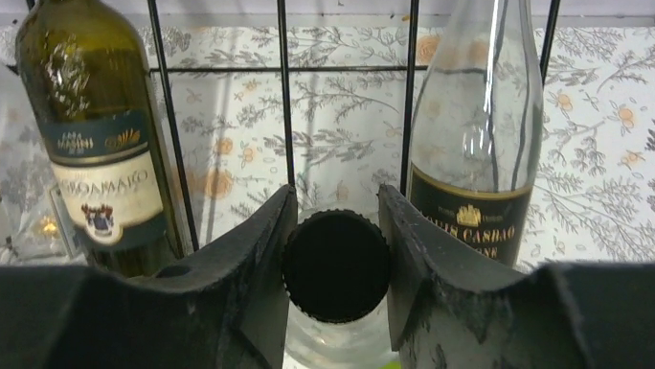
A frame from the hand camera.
| the dark bottle label at pixel (98,149) depth estimate | 26.2 centimeters |
| the dark bottle label at pixel (98,149) est. width | 6.1 centimeters |
